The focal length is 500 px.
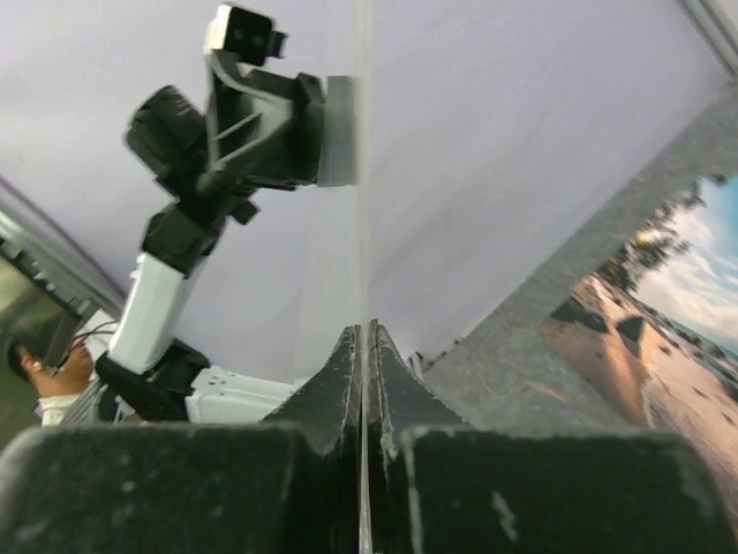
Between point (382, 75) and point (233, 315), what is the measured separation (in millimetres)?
479

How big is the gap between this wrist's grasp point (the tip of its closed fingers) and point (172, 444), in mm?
117

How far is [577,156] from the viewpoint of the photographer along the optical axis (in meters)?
0.841

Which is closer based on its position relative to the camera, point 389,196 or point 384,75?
point 384,75

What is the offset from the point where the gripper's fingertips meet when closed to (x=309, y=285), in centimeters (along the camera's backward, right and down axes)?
(-73.4, -10.4, -0.2)

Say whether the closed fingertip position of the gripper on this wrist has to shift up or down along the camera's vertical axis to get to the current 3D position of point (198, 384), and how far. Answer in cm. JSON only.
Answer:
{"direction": "down", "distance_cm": 11.9}

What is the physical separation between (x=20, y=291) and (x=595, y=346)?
2.811ft

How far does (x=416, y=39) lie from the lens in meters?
0.775

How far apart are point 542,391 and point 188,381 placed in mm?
438

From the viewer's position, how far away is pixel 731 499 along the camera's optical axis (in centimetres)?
35.2

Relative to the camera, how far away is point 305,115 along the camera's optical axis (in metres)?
0.401

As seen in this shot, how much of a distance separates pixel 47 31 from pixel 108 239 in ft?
1.022

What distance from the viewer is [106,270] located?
82.9cm

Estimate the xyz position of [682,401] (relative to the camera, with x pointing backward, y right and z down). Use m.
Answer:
(-0.439, 0.279, 0.111)

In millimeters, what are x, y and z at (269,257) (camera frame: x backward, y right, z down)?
(-864, -172, -33)

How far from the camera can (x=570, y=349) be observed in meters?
0.605

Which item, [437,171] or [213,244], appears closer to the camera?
[213,244]

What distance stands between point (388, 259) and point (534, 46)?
0.415 metres

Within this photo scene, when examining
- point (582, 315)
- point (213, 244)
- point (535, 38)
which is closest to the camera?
point (213, 244)

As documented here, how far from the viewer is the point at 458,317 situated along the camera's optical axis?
3.018 feet

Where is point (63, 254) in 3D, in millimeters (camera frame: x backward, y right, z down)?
(-798, -490, -36)

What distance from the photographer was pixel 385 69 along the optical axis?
2.580 ft

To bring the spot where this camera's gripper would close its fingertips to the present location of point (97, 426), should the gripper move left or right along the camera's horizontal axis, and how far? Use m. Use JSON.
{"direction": "left", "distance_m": 0.018}

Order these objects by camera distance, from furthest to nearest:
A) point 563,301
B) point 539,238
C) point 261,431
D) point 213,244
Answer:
point 539,238 > point 563,301 > point 213,244 > point 261,431

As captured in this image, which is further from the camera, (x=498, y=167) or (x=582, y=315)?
(x=498, y=167)

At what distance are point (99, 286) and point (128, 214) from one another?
12.6 cm

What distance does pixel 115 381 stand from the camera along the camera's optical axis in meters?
0.605
